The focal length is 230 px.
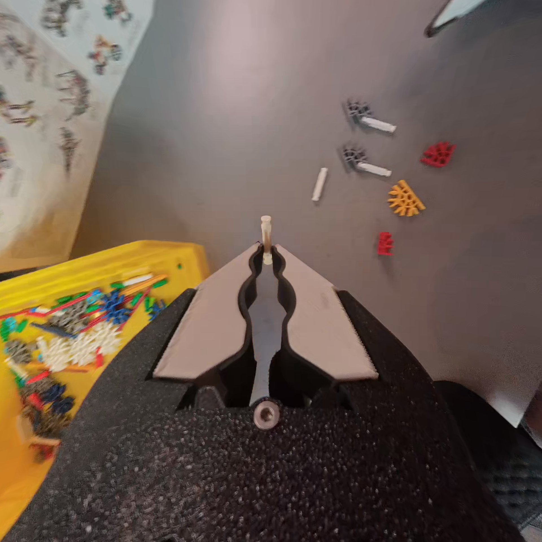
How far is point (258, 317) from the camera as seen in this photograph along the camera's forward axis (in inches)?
10.22

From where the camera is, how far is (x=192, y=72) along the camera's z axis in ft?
0.791

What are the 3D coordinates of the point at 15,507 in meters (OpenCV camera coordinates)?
(-0.252, 0.233, 0.224)

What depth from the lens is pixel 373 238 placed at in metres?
0.244

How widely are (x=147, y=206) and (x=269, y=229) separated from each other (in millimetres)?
184

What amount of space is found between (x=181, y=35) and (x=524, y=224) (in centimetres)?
40.6

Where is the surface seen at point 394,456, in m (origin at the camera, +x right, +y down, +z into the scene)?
(0.025, 0.037, 0.046)

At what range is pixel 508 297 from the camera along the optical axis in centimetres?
23.9

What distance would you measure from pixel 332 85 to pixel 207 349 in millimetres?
281

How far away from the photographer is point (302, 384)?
0.073 meters

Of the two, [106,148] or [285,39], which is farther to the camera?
[106,148]

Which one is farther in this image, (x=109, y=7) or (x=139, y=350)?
(x=109, y=7)

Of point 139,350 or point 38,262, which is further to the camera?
point 38,262

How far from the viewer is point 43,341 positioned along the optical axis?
26.8 cm

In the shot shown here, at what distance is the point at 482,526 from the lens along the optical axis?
0.039 metres

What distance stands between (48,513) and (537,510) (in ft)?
1.413

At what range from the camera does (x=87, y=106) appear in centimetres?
22.5
